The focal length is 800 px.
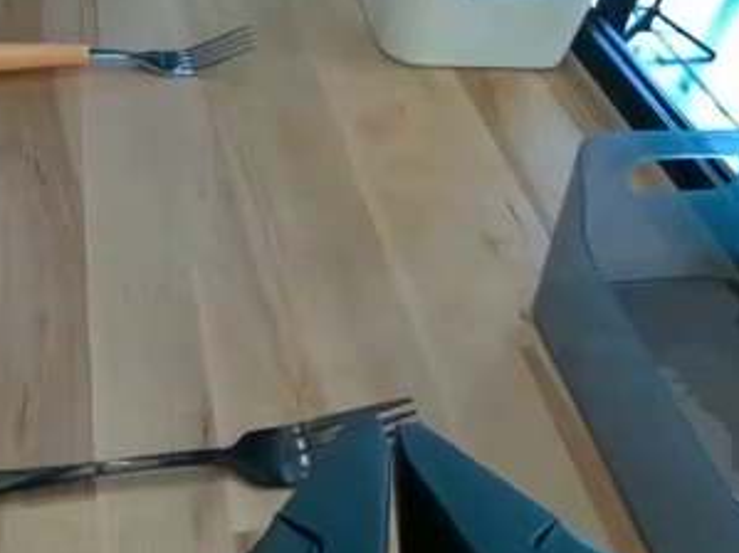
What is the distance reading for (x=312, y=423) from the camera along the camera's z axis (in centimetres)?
30.4

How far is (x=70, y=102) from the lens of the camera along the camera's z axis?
0.417 meters

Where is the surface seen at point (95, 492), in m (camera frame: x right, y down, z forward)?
(-0.094, 0.074, 0.267)

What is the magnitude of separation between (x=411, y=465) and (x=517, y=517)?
1.5 cm

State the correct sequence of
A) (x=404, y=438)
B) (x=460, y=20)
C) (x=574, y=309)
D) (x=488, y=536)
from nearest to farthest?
(x=488, y=536) < (x=404, y=438) < (x=574, y=309) < (x=460, y=20)

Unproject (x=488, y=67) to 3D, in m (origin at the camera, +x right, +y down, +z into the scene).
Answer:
(0.074, -0.132, 0.520)

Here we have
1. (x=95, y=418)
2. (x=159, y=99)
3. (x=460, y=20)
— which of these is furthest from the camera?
(x=460, y=20)

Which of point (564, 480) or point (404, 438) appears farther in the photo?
point (564, 480)

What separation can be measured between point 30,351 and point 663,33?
2.657m

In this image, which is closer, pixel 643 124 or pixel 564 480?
pixel 564 480

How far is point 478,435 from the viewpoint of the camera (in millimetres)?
316

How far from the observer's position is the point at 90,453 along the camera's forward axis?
10.90 inches

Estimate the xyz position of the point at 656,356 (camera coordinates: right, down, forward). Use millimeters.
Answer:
(128, 36, 365)

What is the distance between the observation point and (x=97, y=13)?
1.581ft

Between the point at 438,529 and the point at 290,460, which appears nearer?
the point at 438,529

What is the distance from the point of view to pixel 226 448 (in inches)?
11.33

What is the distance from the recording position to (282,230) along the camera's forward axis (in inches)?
14.89

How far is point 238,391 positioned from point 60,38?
0.267 m

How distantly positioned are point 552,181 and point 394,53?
132 mm

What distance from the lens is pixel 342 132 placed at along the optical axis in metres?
0.442

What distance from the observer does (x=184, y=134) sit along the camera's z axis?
0.416 metres

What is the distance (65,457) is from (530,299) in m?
0.215

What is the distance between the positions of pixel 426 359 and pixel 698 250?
0.500ft
